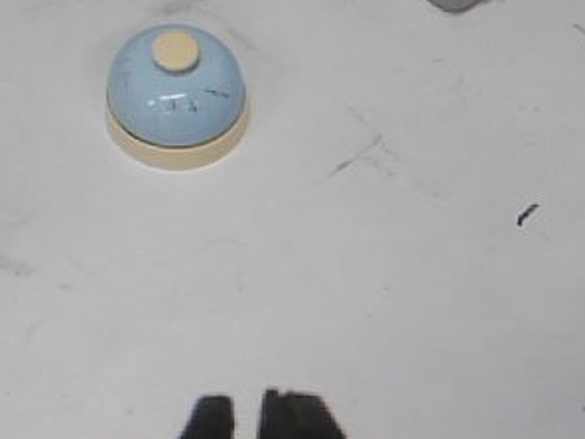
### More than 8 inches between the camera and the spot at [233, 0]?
Yes

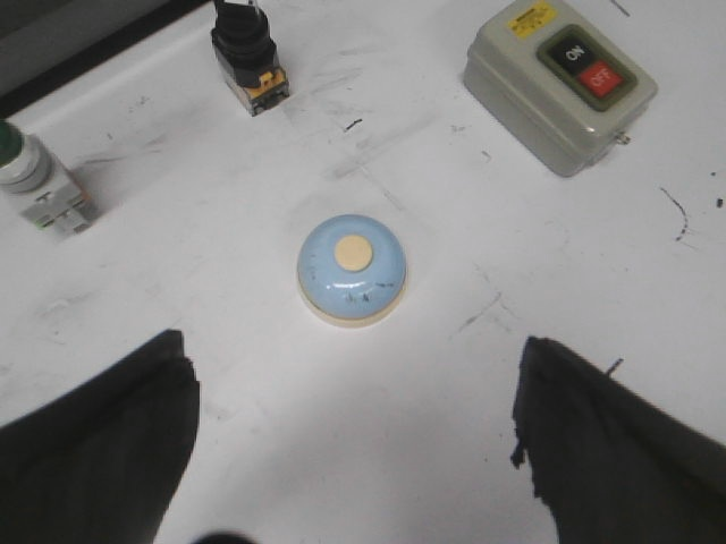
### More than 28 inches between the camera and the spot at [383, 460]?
No

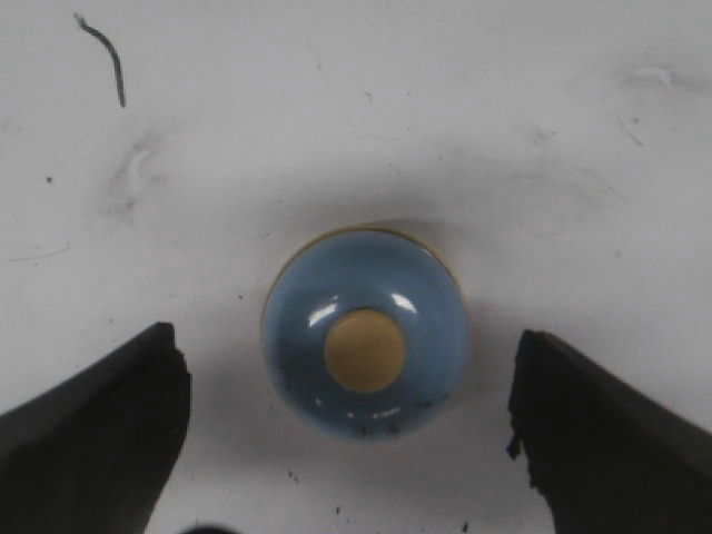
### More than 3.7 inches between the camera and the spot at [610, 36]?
Yes

